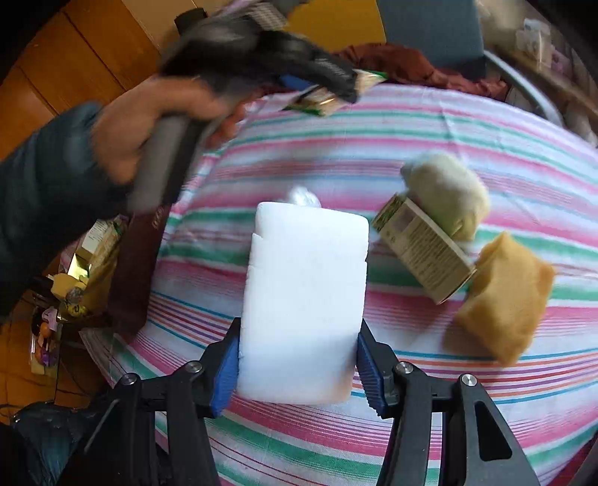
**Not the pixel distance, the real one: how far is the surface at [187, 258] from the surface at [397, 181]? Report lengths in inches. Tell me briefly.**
Roughly 9 inches.

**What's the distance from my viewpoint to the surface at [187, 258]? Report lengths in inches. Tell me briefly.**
9 inches.

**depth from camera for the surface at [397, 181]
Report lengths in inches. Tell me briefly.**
I'd estimate 7 inches.

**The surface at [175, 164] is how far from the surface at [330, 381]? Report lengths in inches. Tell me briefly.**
Straight line: 6 inches.

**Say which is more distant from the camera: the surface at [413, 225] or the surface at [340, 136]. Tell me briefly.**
The surface at [340, 136] is further away.

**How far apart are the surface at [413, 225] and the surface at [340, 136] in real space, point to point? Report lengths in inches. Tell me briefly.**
I get 7 inches.

